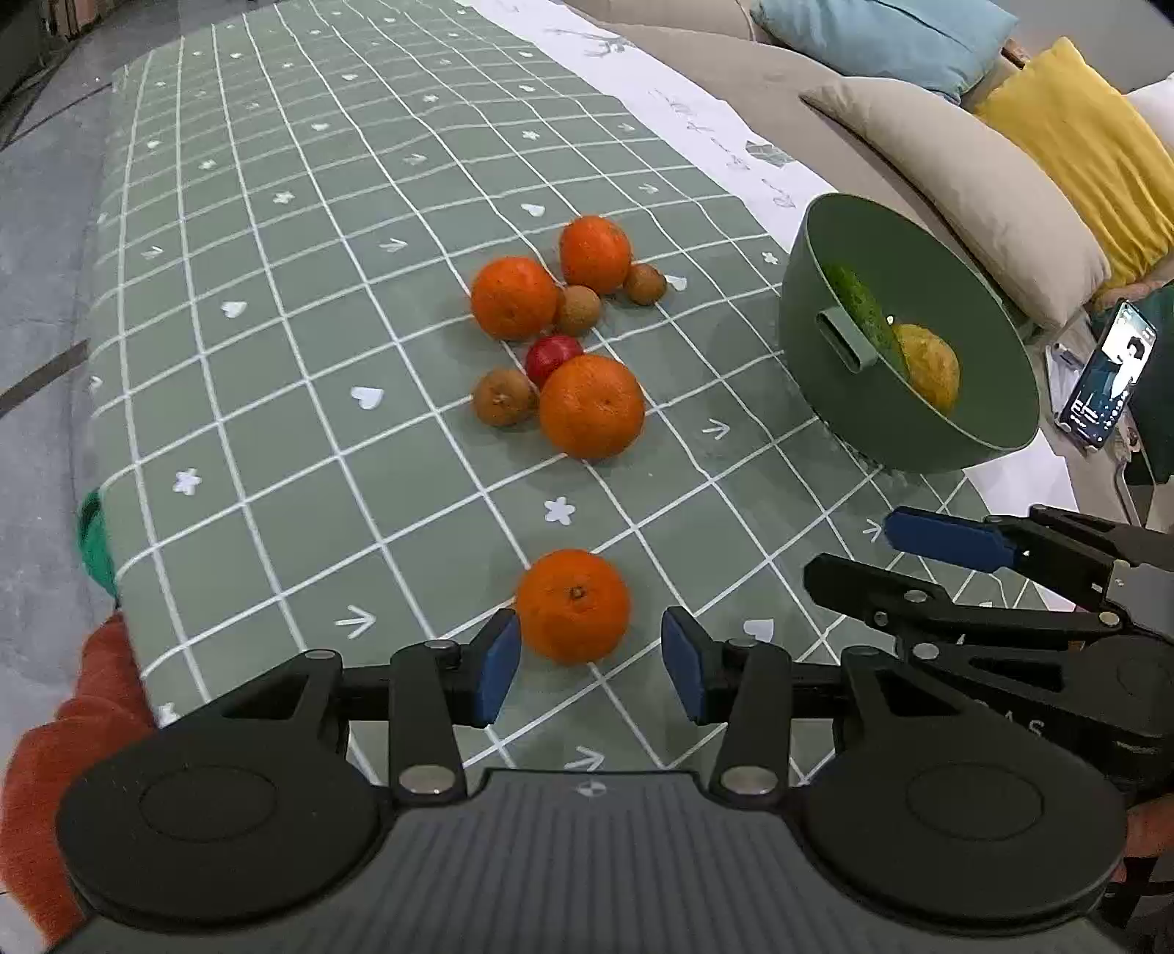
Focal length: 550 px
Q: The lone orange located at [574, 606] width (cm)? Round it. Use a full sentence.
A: The estimated width of the lone orange located at [574, 606] is 4 cm.
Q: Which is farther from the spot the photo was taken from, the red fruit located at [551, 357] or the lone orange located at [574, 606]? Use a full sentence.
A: From the camera's viewpoint, the farther of the red fruit located at [551, 357] and the lone orange located at [574, 606] is the red fruit.
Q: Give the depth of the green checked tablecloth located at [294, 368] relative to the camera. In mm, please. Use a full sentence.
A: The depth of the green checked tablecloth located at [294, 368] is 238 mm.
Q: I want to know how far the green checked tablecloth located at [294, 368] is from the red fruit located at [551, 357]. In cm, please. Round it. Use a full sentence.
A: In the real scene, the green checked tablecloth located at [294, 368] and the red fruit located at [551, 357] are separated by 13 cm, point to point.
